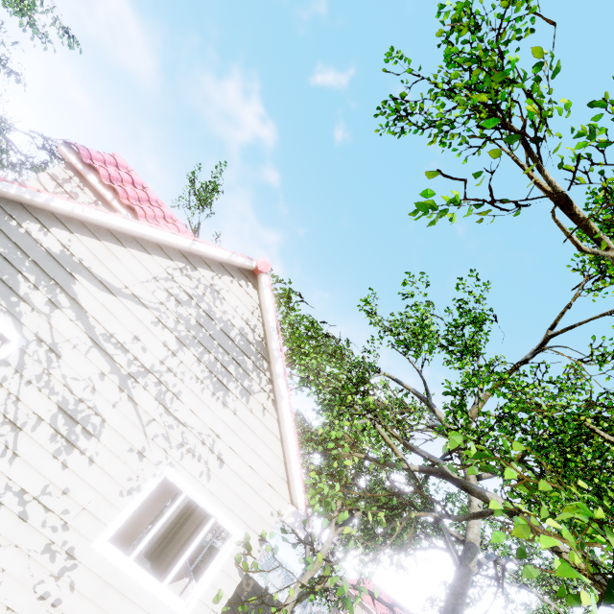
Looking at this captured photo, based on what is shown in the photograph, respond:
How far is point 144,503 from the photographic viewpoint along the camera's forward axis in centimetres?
758

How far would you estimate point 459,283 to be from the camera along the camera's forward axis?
1881 centimetres

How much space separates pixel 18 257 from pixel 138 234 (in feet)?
5.97

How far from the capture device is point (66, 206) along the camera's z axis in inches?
208

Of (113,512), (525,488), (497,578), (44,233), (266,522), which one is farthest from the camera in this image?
(497,578)

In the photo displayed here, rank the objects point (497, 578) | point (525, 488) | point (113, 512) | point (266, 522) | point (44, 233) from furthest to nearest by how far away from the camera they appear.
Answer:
point (497, 578)
point (266, 522)
point (44, 233)
point (113, 512)
point (525, 488)

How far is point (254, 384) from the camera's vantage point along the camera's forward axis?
21.4 ft

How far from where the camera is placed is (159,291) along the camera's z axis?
5.99m

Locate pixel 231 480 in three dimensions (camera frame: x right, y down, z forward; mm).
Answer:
(-1446, 3325, 5895)

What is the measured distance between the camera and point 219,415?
6.02 metres

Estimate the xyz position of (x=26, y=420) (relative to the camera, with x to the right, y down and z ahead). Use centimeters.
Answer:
(-425, 172, 465)

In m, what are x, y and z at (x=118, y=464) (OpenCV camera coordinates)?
(-3.13, 2.62, 5.09)

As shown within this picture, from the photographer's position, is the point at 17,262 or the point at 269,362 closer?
the point at 17,262

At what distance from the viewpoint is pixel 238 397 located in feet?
20.6

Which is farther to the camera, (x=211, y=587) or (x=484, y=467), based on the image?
(x=211, y=587)

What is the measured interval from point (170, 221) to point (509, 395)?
10499mm

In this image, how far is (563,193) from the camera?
6.02 meters

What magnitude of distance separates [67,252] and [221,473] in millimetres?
4866

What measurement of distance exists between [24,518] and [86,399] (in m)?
1.70

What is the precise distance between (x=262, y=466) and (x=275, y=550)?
1409 mm

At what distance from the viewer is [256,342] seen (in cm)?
675

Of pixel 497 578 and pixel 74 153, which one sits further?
pixel 497 578

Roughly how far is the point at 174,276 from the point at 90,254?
143 cm
